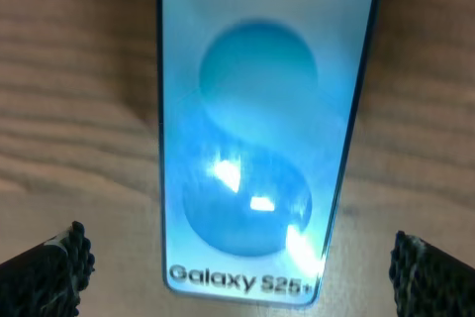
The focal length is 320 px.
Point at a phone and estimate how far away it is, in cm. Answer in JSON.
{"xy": [265, 29], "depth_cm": 11.0}
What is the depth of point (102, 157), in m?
0.142
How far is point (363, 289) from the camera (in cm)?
16.0
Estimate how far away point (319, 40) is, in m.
0.110
